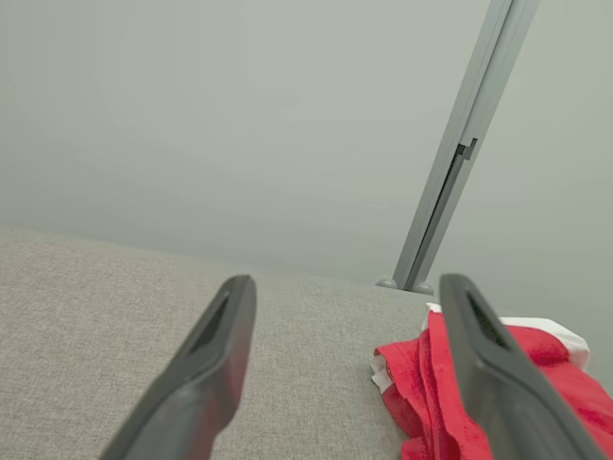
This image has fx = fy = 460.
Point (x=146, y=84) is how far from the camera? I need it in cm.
65.2 cm.
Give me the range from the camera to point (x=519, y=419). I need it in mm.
66 mm.
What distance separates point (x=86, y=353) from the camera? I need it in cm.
29.0 cm.
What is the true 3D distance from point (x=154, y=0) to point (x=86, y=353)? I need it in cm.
48.9 cm.
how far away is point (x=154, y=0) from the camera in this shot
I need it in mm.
613 mm.
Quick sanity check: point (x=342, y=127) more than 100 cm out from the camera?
No.
